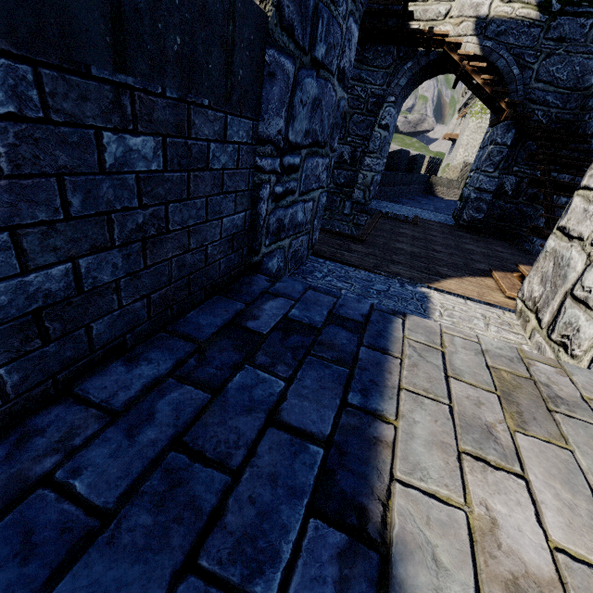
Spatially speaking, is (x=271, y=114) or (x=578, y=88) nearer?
(x=271, y=114)

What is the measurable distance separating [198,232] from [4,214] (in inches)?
37.6

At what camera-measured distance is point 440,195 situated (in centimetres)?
1809

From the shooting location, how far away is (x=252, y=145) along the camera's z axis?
2.05m

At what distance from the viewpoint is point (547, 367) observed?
2010mm

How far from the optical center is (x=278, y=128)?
2.25m

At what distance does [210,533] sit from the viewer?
89 cm

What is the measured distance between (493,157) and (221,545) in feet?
32.6

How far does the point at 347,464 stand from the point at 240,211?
174 cm

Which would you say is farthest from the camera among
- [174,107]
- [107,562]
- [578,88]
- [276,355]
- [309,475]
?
[578,88]

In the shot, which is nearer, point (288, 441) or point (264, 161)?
point (288, 441)

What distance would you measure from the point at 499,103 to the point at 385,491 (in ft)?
29.4

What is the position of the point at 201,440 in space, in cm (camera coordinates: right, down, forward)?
(-37, 55, 114)

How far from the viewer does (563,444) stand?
57.0 inches

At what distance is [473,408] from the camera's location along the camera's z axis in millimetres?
1538

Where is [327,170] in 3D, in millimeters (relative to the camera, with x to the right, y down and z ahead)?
(405, -1652, 3873)

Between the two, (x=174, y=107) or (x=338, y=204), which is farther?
(x=338, y=204)

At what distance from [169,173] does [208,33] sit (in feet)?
2.20

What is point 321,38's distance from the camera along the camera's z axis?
8.18ft

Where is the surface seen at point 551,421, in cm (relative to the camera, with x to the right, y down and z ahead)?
(135, 66, 156)

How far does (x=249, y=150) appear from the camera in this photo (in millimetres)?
2041

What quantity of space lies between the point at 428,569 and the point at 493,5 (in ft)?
35.1

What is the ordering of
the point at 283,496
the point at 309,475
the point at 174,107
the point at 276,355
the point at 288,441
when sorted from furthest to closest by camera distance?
the point at 276,355 > the point at 174,107 > the point at 288,441 > the point at 309,475 > the point at 283,496
